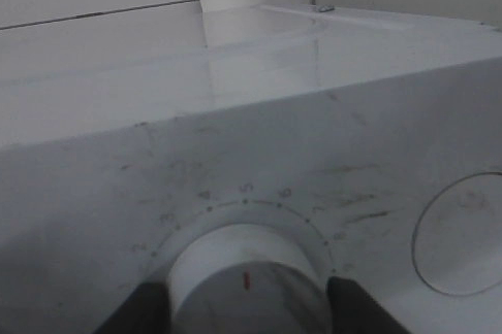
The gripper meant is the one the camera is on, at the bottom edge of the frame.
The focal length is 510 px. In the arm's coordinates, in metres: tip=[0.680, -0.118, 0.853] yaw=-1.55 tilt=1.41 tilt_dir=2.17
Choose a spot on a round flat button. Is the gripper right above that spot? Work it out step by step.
Round flat button: pixel (474, 234)
Going straight down, the gripper lands at: (242, 315)
Error right in the image ≈ -0.010 m (measured in the arm's xy plane; from this camera angle, the point appears right of the landing spot)
Error up in the image ≈ 0.000 m
Image right, in the arm's axes = (cos(yaw), sin(yaw)) = (cos(-1.55), sin(-1.55)) = (0.021, -1.000)
Image up, in the arm's axes = (-sin(yaw), cos(yaw)) = (1.000, 0.021)
Move = error right × image right + error up × image up = -0.010 × (0.021, -1.000) + 0.000 × (1.000, 0.021) = (0.000, 0.010) m
Target = tip + move = (0.680, -0.118) + (0.000, 0.010) = (0.680, -0.108) m
Distance to move = √(0.000² + 0.010²) = 0.010 m
Lined up (within 0.02 m)? 0.010 < 0.02, so yes
